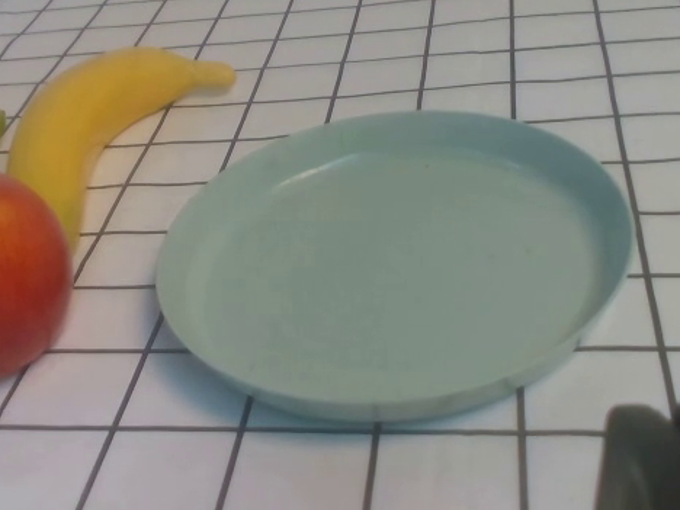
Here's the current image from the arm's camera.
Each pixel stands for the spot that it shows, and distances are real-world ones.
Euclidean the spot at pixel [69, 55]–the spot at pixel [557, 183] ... 14.3 in
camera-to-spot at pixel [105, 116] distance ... 18.4 in
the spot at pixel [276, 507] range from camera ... 11.0 in
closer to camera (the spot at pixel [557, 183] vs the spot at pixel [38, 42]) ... the spot at pixel [557, 183]
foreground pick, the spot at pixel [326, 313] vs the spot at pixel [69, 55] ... the spot at pixel [326, 313]
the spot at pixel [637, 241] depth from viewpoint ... 14.3 in
